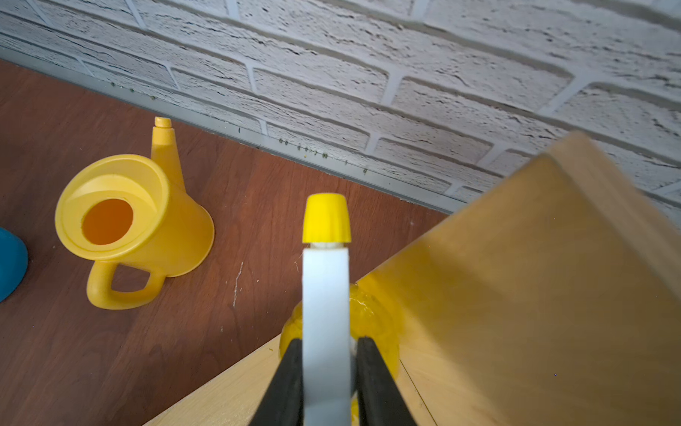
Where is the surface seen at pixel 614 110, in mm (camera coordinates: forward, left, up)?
(236, -250, 87)

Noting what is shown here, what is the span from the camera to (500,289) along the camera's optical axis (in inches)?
3.43

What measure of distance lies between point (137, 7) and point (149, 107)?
0.17m

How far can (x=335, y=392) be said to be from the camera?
0.259 ft

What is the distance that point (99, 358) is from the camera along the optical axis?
286 mm

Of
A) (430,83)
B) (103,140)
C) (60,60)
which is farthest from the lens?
(60,60)

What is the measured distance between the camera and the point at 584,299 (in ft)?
0.21

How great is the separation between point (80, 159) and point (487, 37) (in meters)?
0.54

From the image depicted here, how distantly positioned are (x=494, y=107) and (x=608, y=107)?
89 millimetres

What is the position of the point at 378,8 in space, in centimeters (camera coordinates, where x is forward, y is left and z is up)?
(21.7, -3.2, 16.5)

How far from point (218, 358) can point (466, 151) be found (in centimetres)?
39.0

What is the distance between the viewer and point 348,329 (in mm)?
81

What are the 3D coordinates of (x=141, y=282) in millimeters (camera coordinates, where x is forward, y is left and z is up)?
(318, 256, -84)

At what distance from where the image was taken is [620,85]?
0.711 ft

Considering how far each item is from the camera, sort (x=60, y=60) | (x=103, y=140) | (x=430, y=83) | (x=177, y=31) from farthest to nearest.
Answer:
(x=60, y=60), (x=103, y=140), (x=177, y=31), (x=430, y=83)

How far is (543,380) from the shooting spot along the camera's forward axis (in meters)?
0.09

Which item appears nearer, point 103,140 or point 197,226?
point 197,226

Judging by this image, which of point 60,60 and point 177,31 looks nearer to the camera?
point 177,31

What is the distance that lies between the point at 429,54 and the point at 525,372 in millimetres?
243

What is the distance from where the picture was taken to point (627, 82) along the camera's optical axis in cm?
21.4

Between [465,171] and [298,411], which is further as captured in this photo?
[465,171]

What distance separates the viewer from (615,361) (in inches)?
2.53

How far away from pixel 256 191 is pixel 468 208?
1.106ft
